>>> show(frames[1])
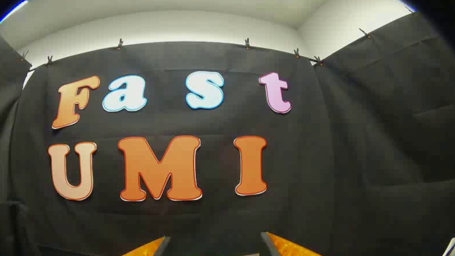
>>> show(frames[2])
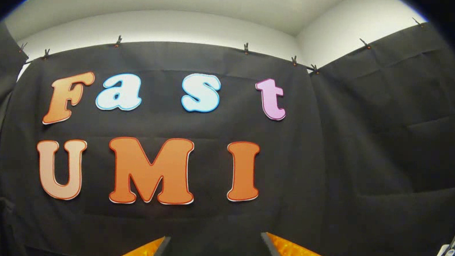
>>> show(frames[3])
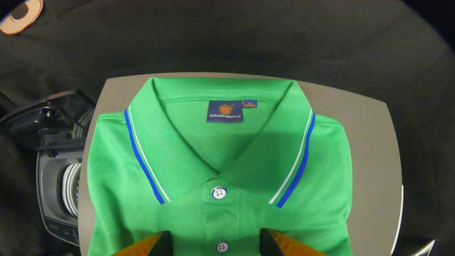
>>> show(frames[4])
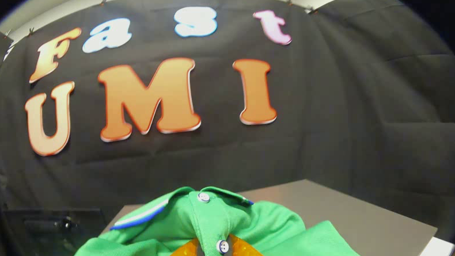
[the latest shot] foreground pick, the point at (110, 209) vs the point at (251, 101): point at (110, 209)
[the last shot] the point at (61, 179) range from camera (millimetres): 521
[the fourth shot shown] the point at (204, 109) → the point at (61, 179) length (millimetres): 696
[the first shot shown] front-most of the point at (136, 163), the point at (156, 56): point at (136, 163)
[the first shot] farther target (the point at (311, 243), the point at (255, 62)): point at (255, 62)
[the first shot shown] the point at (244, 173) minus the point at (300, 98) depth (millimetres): -309
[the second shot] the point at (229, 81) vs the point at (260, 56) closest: point at (229, 81)
